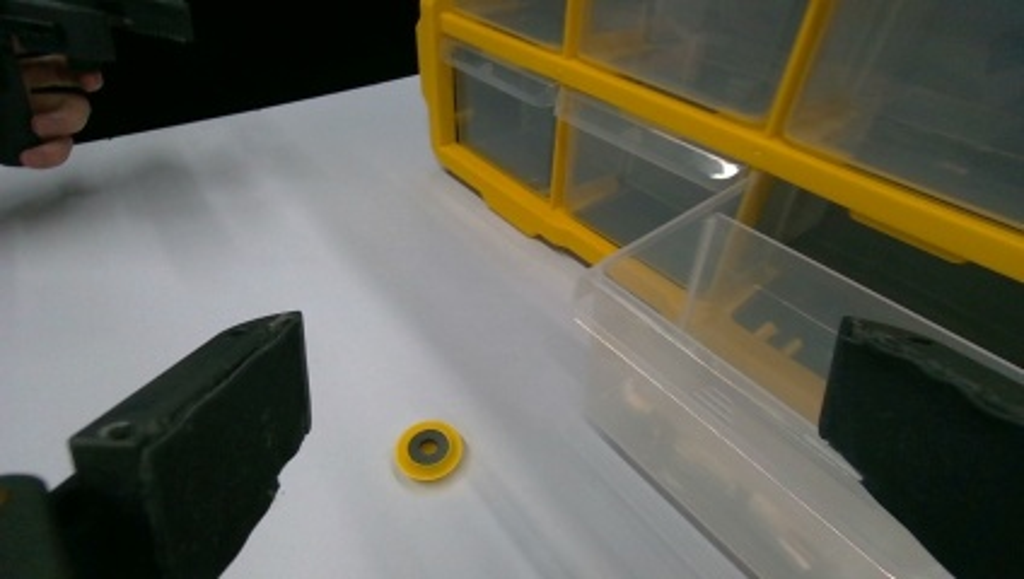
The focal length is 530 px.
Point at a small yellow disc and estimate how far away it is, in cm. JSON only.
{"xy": [428, 449], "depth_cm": 23.6}
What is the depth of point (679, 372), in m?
0.151
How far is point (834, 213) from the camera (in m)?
0.223
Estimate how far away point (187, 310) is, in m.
0.302
